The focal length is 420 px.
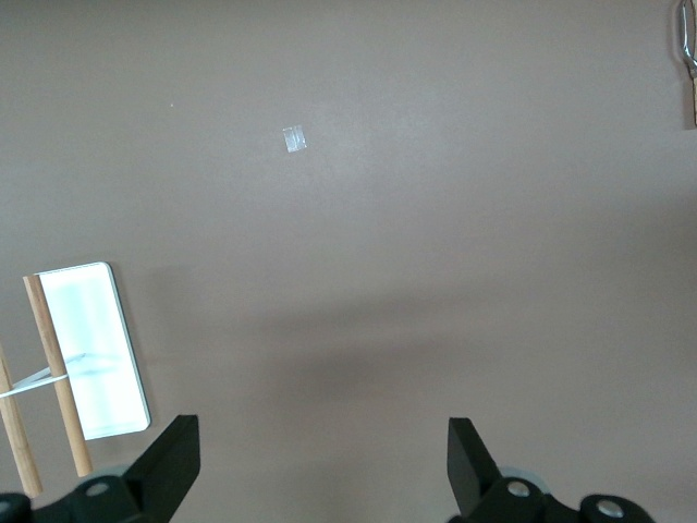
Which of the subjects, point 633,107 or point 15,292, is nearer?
point 633,107

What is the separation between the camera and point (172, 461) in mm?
128

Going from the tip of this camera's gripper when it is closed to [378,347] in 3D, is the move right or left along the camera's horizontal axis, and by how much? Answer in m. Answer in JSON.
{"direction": "right", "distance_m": 0.047}

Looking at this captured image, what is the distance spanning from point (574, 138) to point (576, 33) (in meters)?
0.130

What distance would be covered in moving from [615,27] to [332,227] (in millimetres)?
437

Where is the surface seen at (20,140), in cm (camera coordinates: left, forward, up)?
(43.4, 54.7, 16.5)

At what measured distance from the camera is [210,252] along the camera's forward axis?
0.565m

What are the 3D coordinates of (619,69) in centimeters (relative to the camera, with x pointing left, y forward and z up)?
(-34.0, 53.3, 25.1)

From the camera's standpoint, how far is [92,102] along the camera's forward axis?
54.1cm

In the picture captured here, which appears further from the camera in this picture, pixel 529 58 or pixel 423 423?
pixel 423 423

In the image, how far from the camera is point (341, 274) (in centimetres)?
56.8

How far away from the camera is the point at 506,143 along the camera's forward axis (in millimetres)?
545

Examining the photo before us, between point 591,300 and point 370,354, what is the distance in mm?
310

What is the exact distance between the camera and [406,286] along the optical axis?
0.570 metres

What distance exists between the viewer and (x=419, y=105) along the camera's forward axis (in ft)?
1.770

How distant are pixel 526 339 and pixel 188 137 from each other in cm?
52.6

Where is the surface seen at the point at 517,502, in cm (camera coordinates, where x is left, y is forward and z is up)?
(-3.9, 9.9, -5.6)

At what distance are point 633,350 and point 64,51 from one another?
0.851 metres

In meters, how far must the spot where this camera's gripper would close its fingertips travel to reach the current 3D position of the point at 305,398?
0.448

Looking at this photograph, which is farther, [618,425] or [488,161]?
[618,425]

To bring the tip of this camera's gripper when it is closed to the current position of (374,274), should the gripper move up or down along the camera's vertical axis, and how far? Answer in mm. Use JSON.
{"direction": "up", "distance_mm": 52}

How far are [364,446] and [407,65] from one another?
20.38 inches

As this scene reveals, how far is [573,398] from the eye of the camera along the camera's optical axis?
1.931 ft

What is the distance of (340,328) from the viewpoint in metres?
0.578

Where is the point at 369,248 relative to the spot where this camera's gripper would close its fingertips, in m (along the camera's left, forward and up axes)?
(-0.034, 0.400, 0.085)
